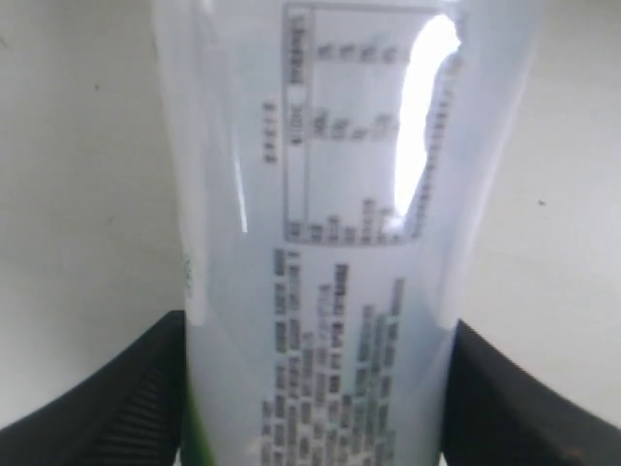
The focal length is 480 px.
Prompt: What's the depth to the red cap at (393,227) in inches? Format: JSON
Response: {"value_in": null}

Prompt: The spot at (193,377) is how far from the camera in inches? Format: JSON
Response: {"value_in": 3.6}

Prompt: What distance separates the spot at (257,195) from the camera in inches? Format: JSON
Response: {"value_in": 2.8}

